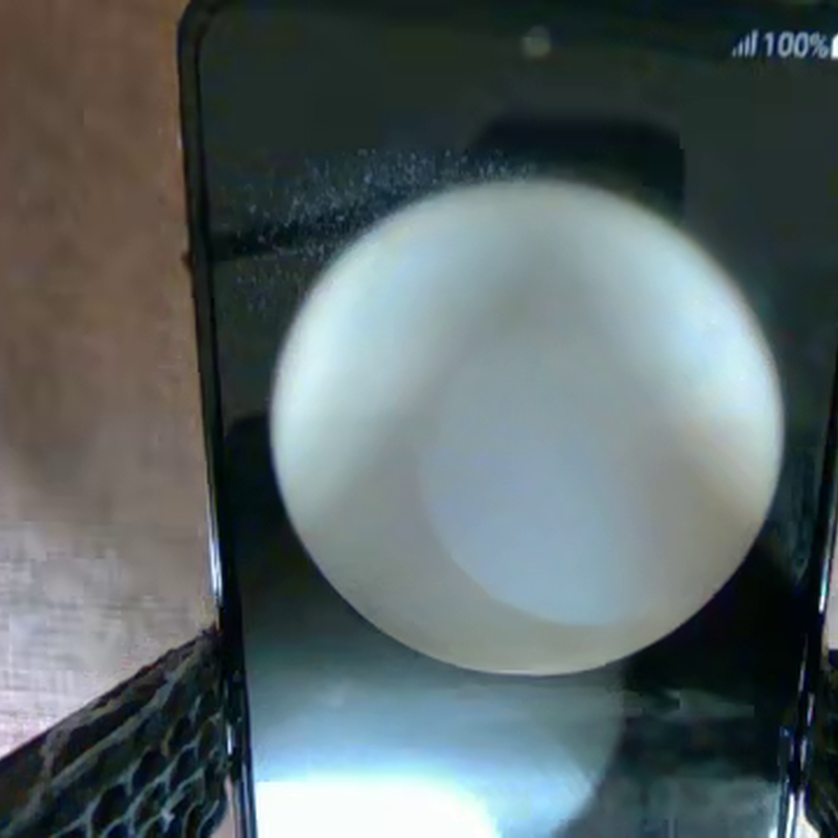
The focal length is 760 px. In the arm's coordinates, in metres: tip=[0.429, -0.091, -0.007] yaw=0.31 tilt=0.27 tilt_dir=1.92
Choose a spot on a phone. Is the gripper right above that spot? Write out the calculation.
Phone: at (373, 103)
Spot straight below the gripper: (524, 689)
Offset right in the picture ≈ -0.017 m
Offset up in the picture ≈ 0.069 m
Picture right, in the arm's axes = (cos(yaw), sin(yaw)) = (cos(0.31), sin(0.31)) = (0.952, 0.305)
Picture up, in the arm's axes = (-sin(yaw), cos(yaw)) = (-0.305, 0.952)
Move = offset right × picture right + offset up × picture up = -0.017 × (0.952, 0.305) + 0.069 × (-0.305, 0.952) = (-0.037, 0.061) m
New position = tip + move = (0.429, -0.091) + (-0.037, 0.061) = (0.392, -0.030) m
Length of the move = √((-0.037)² + 0.061²) = 0.071 m
Lined up (within 0.02 m)? 0.071 ≥ 0.02, so no
